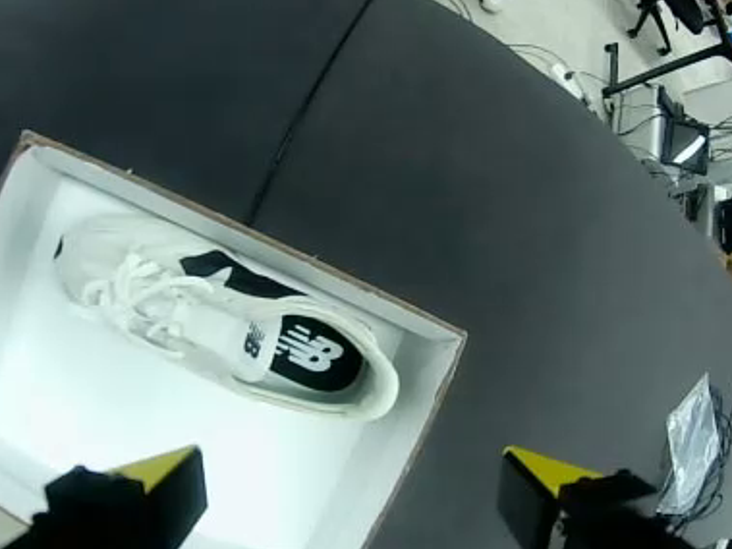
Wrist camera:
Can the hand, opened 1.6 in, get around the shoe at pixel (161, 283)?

No.

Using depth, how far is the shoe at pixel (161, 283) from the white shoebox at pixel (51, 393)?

7.5 in.

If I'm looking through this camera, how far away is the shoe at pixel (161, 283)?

10.2 in.

